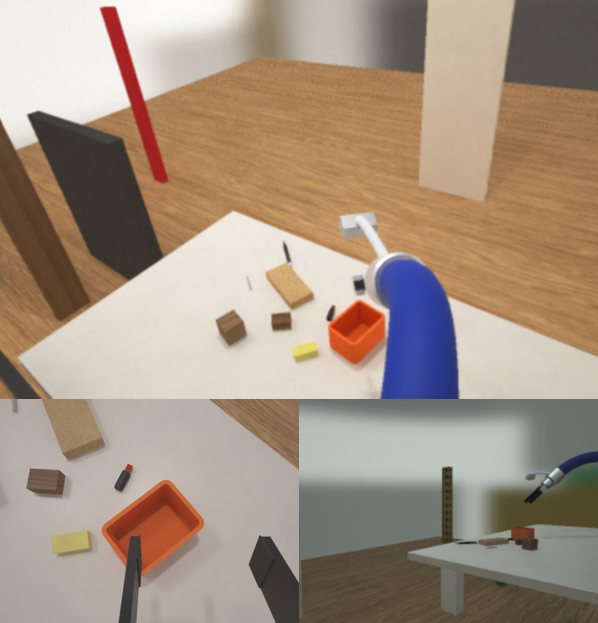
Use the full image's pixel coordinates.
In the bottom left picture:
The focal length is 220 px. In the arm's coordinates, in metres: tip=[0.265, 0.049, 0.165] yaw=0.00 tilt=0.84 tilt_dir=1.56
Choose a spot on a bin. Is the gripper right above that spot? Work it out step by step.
Bin: at (154, 525)
Where the gripper would land if lowered straight down: (170, 554)
Gap right in the picture ≈ -0.022 m
Gap up in the picture ≈ 0.039 m
Picture right, in the arm's axes = (cos(yaw), sin(yaw)) = (cos(0.00), sin(0.00)) = (1.000, 0.000)
Picture up, in the arm's axes = (-sin(yaw), cos(yaw)) = (0.000, 1.000)
Move = gap right * picture right + gap up * picture up = -0.022 * (1.000, 0.000) + 0.039 * (0.000, 1.000) = (-0.022, 0.039) m
New position = tip + move = (0.265, 0.049) + (-0.022, 0.039) = (0.243, 0.088) m
Distance to move = sqrt((-0.022)^2 + 0.039^2) = 0.045 m
Lined up (within 0.02 m)? 0.045 >= 0.02, so no
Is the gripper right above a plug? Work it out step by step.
Plug: at (123, 478)
Where the gripper would land if lowered straight down: (170, 554)
Gap right in the picture ≈ -0.065 m
Gap up in the picture ≈ 0.104 m
Picture right, in the arm's axes = (cos(yaw), sin(yaw)) = (cos(0.00), sin(0.00)) = (1.000, 0.000)
Picture up, in the arm's axes = (-sin(yaw), cos(yaw)) = (0.000, 1.000)
Move = gap right * picture right + gap up * picture up = -0.065 * (1.000, 0.000) + 0.104 * (0.000, 1.000) = (-0.065, 0.104) m
New position = tip + move = (0.265, 0.049) + (-0.065, 0.104) = (0.200, 0.153) m
Distance to move = sqrt((-0.065)^2 + 0.104^2) = 0.123 m
Lined up (within 0.02 m)? 0.123 >= 0.02, so no
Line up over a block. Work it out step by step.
Block: at (71, 542)
Where the gripper would land if lowered straight down: (170, 554)
Gap right in the picture ≈ -0.130 m
Gap up in the picture ≈ 0.016 m
Picture right, in the arm's axes = (cos(yaw), sin(yaw)) = (cos(0.00), sin(0.00)) = (1.000, 0.000)
Picture up, in the arm's axes = (-sin(yaw), cos(yaw)) = (0.000, 1.000)
Move = gap right * picture right + gap up * picture up = -0.130 * (1.000, 0.000) + 0.016 * (0.000, 1.000) = (-0.130, 0.016) m
New position = tip + move = (0.265, 0.049) + (-0.130, 0.016) = (0.135, 0.065) m
Distance to move = sqrt((-0.130)^2 + 0.016^2) = 0.131 m
Lined up before moving (within 0.02 m)? 0.131 >= 0.02, so no
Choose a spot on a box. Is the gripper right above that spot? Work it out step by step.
Box: at (73, 426)
Where the gripper would land if lowered straight down: (170, 554)
Gap right in the picture ≈ -0.138 m
Gap up in the picture ≈ 0.182 m
Picture right, in the arm's axes = (cos(yaw), sin(yaw)) = (cos(0.00), sin(0.00)) = (1.000, 0.000)
Picture up, in the arm's axes = (-sin(yaw), cos(yaw)) = (0.000, 1.000)
Move = gap right * picture right + gap up * picture up = -0.138 * (1.000, 0.000) + 0.182 * (0.000, 1.000) = (-0.138, 0.182) m
New position = tip + move = (0.265, 0.049) + (-0.138, 0.182) = (0.127, 0.231) m
Distance to move = sqrt((-0.138)^2 + 0.182^2) = 0.228 m
Lined up (within 0.02 m)? 0.228 >= 0.02, so no
